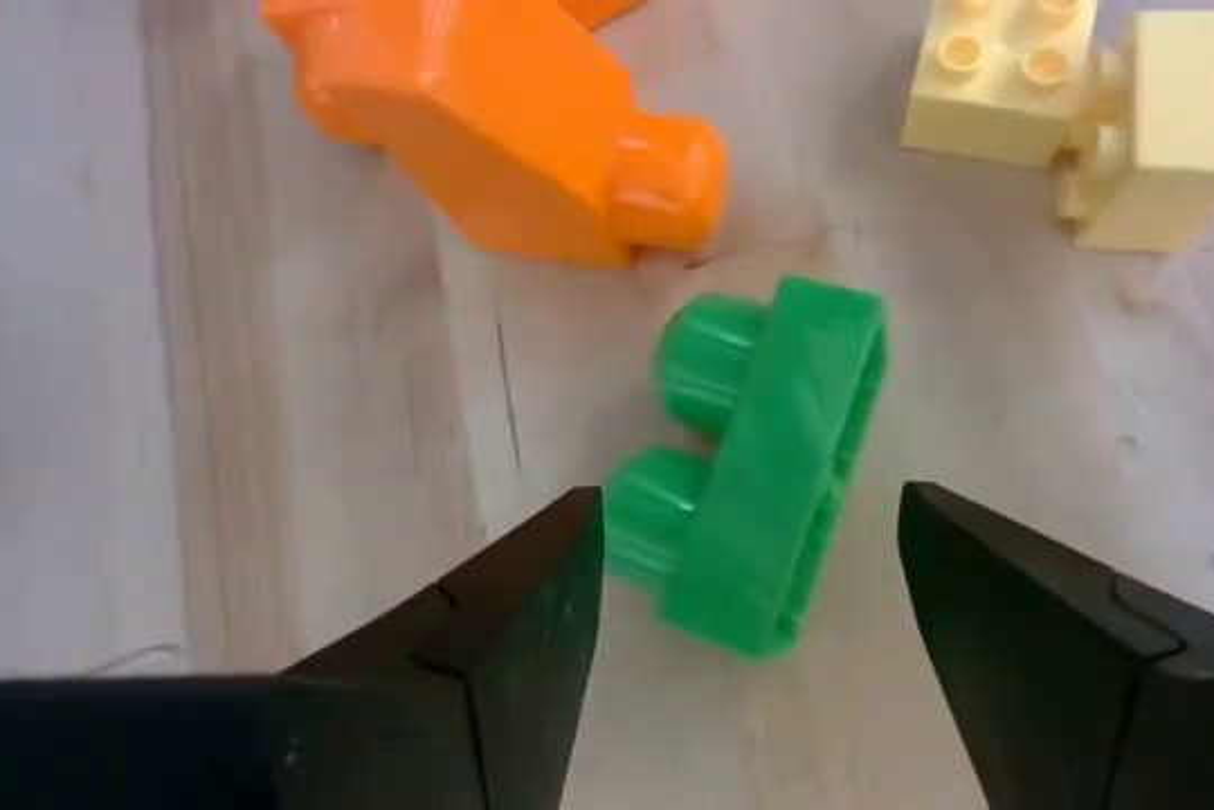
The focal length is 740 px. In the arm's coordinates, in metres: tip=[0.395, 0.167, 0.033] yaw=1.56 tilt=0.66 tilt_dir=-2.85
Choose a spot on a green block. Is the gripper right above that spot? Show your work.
Green block: pixel (758, 460)
Where the gripper would land: (775, 529)
Offset right in the image ≈ -0.002 m
Offset up in the image ≈ 0.011 m
Image right, in the arm's axes = (cos(yaw), sin(yaw)) = (cos(1.56), sin(1.56)) = (0.011, 1.000)
Image up, in the arm's axes = (-sin(yaw), cos(yaw)) = (-1.000, 0.011)
Move = offset right · image right + offset up · image up = -0.002 · (0.011, 1.000) + 0.011 · (-1.000, 0.011) = (-0.011, -0.002) m
New position = tip + move = (0.395, 0.167) + (-0.011, -0.002) = (0.384, 0.165) m
Distance to move = √((-0.011)² + (-0.002)²) = 0.011 m
Lined up (within 0.02 m)? 0.011 < 0.02, so yes
